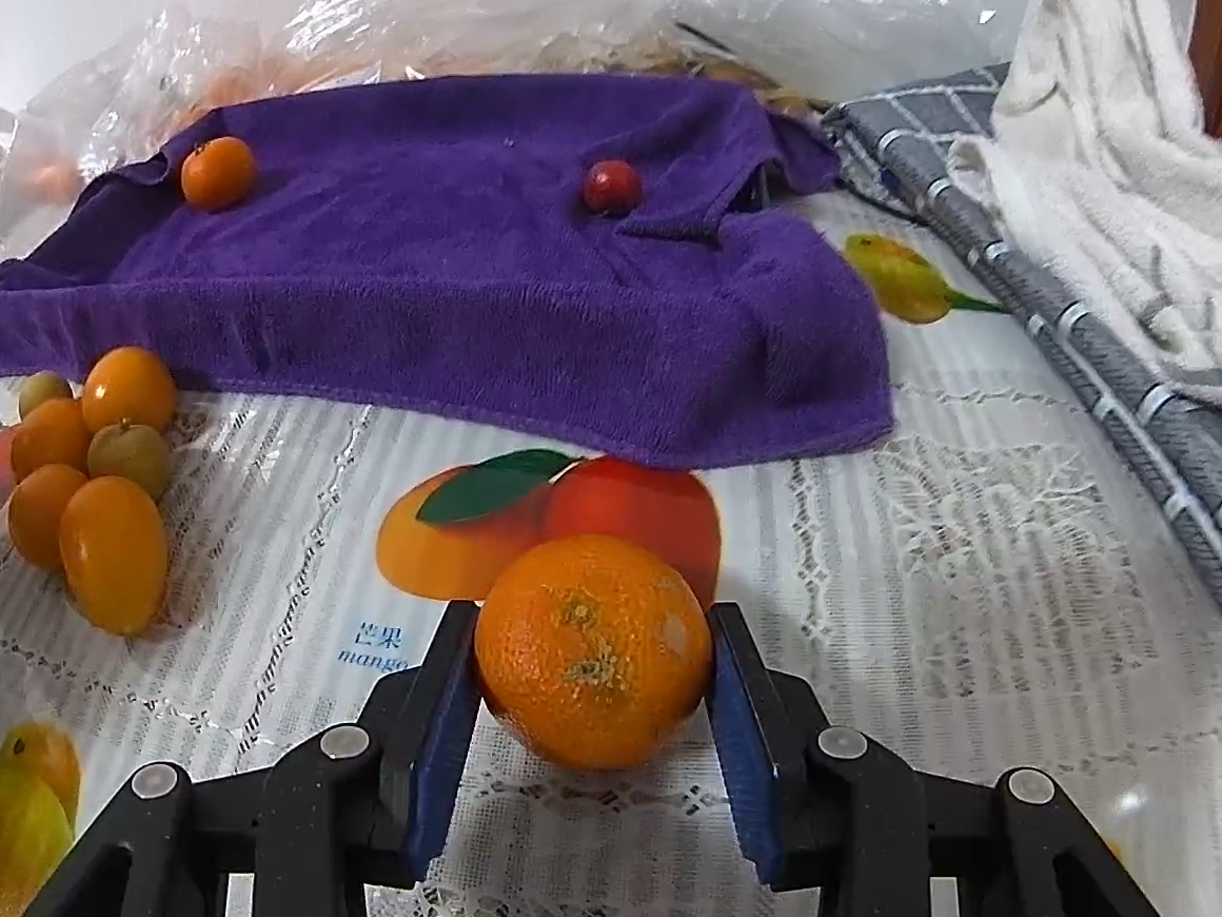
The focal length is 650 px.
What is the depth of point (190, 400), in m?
0.191
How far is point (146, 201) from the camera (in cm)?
27.3
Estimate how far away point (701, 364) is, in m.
0.153
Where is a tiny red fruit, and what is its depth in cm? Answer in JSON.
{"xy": [612, 186], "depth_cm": 23.4}
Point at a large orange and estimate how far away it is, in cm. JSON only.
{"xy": [589, 632], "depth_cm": 9.7}
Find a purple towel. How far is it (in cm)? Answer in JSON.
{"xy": [413, 252], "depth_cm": 23.4}
